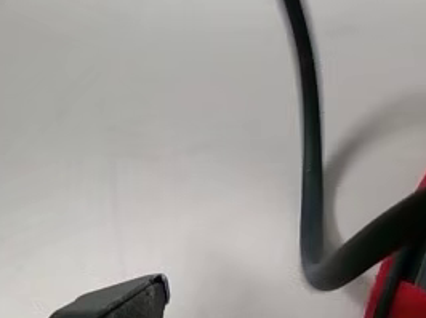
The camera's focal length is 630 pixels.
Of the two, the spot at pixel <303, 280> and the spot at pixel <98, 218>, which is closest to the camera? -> spot at pixel <303, 280>
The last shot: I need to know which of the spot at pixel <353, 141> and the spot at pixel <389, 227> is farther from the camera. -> spot at pixel <353, 141>
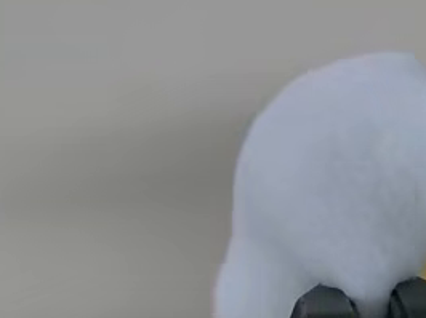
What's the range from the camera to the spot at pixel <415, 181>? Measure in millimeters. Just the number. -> 88
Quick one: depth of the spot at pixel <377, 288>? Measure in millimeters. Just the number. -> 80
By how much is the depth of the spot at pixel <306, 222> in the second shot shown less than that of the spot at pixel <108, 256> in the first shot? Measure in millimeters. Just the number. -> 81
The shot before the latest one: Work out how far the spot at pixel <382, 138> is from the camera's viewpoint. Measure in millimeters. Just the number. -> 164
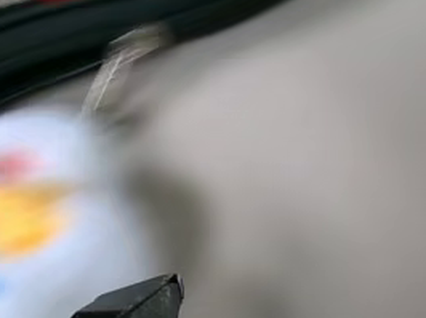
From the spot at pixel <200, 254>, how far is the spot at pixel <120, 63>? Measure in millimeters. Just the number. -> 60
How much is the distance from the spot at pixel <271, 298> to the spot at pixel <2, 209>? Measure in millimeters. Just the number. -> 66
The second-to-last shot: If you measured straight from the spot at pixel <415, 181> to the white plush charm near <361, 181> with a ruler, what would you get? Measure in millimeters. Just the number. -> 8
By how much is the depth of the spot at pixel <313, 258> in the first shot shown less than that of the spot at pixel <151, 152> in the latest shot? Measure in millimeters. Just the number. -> 37
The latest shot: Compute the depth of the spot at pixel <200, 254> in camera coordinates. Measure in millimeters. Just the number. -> 163
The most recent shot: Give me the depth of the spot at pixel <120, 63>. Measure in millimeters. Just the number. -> 185
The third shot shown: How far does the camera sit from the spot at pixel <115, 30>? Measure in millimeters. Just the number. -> 179
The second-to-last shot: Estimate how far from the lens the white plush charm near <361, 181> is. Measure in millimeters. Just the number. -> 87
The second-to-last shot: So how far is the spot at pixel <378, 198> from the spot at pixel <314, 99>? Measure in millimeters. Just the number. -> 19
